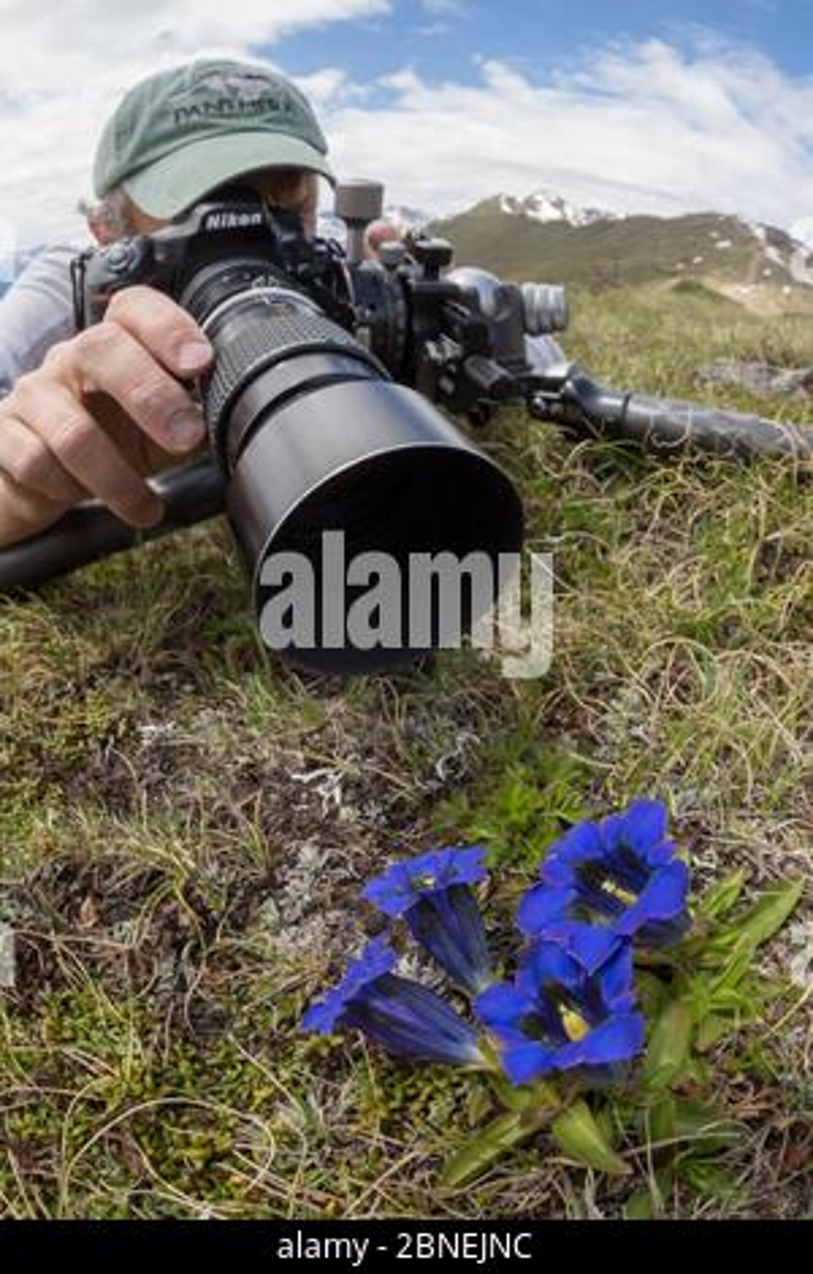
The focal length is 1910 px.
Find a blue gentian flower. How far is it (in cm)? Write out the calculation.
Pixel: (394, 1012)
Endpoints: (334, 988), (481, 1053)
Apparent span = √((481 − 334)² + (1053 − 988)²) = 161 px
Physical span ≈ 4.8 cm
Distance from the camera = focal length × physical span ÷ apparent span = 1910 × 4.8 ÷ 161 = 56.9 cm
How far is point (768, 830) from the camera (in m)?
0.643
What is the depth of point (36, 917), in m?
0.656
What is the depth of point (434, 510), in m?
0.665
